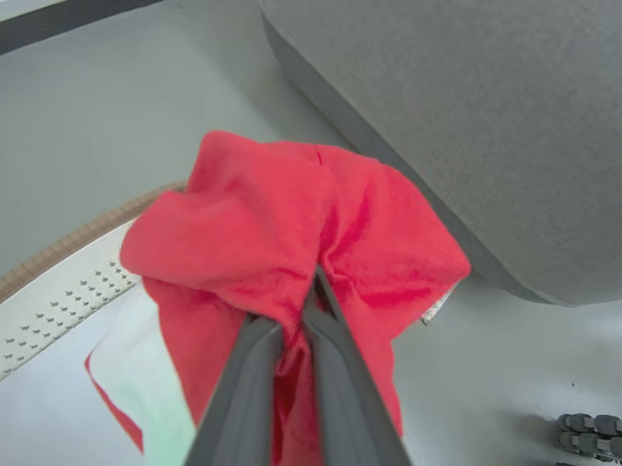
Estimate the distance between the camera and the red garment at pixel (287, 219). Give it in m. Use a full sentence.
Relative to the camera, the red garment at pixel (287, 219) sits at a depth of 0.095 m.
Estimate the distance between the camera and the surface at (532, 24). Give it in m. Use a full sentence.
The depth of the surface at (532, 24) is 0.238 m.
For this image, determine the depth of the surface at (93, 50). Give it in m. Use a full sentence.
The surface at (93, 50) has a depth from the camera of 0.441 m.
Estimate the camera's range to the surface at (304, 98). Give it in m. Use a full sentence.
The camera depth at the surface at (304, 98) is 0.518 m.
